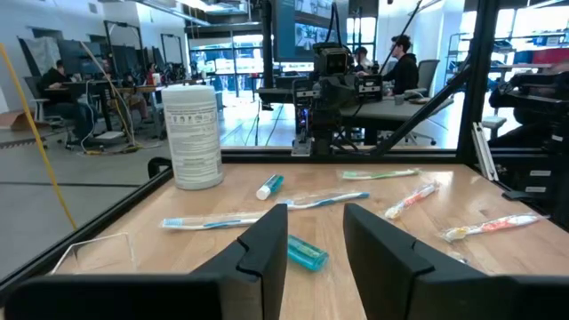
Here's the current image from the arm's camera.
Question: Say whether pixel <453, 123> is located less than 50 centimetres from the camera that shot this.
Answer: no

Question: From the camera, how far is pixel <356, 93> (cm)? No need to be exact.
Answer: It's 56 centimetres away.

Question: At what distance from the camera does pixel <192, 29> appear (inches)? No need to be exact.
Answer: The camera is 203 inches from pixel <192, 29>.

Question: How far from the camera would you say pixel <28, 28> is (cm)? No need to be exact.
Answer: Roughly 428 centimetres from the viewpoint.

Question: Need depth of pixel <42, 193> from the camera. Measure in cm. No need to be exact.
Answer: About 270 centimetres.

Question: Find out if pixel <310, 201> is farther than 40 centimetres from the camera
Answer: yes

